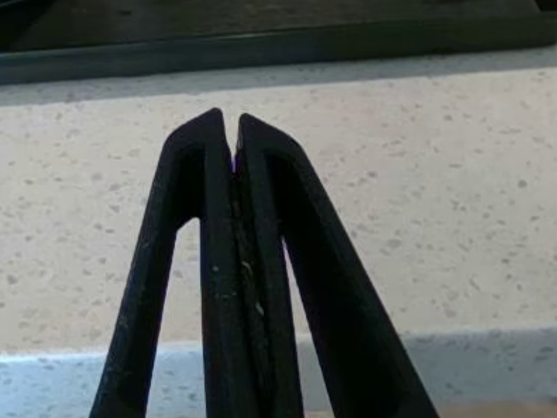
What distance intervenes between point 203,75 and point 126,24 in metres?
0.049

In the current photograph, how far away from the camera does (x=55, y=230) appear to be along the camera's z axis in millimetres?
313

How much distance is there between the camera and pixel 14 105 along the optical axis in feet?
1.173

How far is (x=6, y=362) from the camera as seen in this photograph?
10.90 inches

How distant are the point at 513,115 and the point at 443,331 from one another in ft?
0.370

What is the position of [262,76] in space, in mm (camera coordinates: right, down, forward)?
(-7, -54, 377)

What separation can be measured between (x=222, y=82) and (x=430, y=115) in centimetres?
8.3

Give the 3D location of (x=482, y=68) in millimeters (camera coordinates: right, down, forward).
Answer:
(83, -58, 390)

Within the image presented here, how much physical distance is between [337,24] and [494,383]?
0.154 m

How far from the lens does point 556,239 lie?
329mm

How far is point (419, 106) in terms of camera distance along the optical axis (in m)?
0.373

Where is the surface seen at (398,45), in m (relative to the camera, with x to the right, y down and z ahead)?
(0.048, -0.067, 0.385)

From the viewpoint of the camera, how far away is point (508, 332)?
0.976 ft

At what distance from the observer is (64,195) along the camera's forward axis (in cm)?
32.5

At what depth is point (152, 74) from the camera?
14.70 inches

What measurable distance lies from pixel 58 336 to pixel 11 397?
27 mm

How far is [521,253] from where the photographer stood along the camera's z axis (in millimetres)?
324
